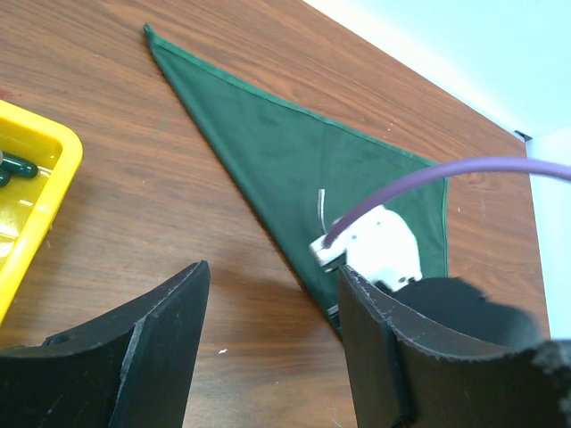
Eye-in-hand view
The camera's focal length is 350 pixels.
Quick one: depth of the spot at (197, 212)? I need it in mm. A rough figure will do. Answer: 342 mm
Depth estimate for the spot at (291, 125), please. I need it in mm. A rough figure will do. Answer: 428 mm
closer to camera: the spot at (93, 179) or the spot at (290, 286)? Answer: the spot at (93, 179)
